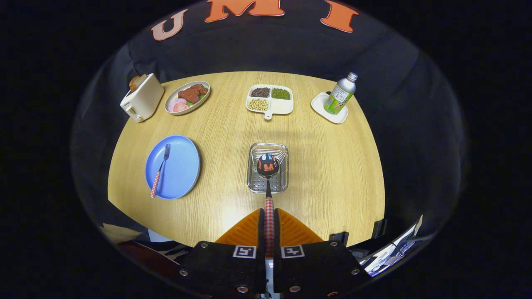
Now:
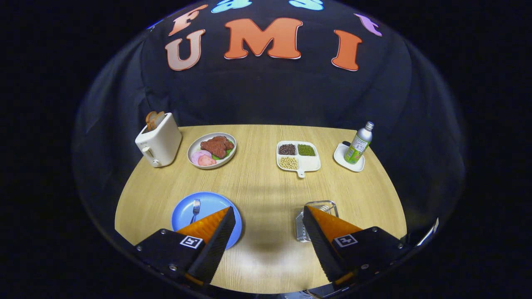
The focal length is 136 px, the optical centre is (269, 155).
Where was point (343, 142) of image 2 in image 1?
[327, 92]
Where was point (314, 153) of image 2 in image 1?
[289, 97]
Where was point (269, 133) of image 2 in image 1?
[247, 78]
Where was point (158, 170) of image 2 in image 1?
[141, 124]
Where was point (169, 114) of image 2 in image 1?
[151, 75]
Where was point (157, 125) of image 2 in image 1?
[138, 86]
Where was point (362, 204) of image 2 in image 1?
[335, 158]
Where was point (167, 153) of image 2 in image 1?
[148, 107]
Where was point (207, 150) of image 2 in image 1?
[183, 97]
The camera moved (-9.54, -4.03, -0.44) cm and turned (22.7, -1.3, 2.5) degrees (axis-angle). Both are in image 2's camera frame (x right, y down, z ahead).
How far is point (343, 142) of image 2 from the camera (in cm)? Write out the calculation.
In image 1: (327, 92)
Lens distortion: too large to triangulate
Depth by eye ≈ 55.4 cm
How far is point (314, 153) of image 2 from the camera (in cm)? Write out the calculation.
In image 1: (289, 97)
Lens distortion: too large to triangulate
Depth by eye ≈ 48.1 cm
